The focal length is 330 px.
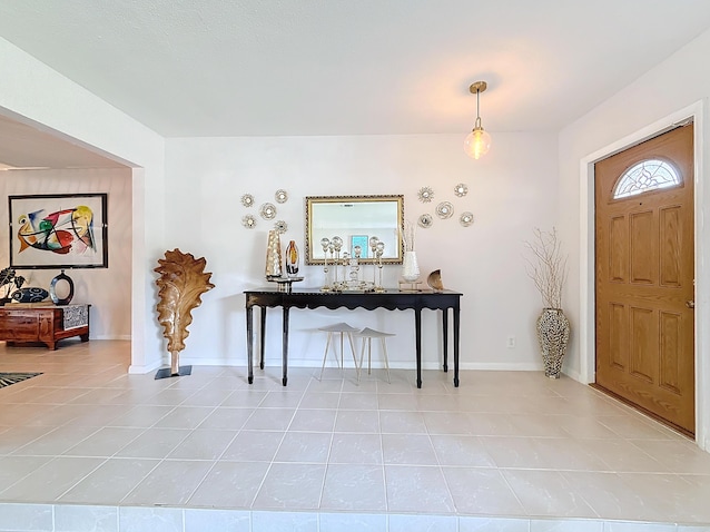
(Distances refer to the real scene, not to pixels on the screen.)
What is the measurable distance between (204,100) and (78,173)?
11.4 feet

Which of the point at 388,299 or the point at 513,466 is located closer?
the point at 513,466

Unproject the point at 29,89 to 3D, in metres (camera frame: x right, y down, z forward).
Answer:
(-2.03, -1.10, 2.04)

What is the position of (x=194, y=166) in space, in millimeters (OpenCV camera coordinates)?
(-1698, -1051, 3468)

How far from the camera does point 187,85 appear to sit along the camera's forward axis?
7.84 ft

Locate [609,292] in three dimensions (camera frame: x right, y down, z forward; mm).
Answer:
(2113, 218, 2733)

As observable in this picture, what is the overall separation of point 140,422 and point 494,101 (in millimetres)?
3498

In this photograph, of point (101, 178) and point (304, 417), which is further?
point (101, 178)

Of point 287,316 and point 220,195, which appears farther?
point 220,195

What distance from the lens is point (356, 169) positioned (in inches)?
133

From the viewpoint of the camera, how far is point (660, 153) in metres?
2.22

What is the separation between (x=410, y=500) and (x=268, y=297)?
1931 mm

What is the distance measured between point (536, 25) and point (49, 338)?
5.77 m

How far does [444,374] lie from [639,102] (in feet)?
8.63

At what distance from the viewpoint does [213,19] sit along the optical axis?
5.68 feet

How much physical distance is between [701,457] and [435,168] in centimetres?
276

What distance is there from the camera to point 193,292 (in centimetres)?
322

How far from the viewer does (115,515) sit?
1.42m

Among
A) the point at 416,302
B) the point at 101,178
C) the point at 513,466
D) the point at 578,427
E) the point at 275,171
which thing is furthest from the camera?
the point at 101,178

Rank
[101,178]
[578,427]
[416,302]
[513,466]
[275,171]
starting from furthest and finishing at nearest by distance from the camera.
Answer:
1. [101,178]
2. [275,171]
3. [416,302]
4. [578,427]
5. [513,466]

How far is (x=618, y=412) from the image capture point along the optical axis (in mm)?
2362

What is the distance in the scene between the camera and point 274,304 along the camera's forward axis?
2.91 metres

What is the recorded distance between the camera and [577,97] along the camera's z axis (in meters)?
2.57
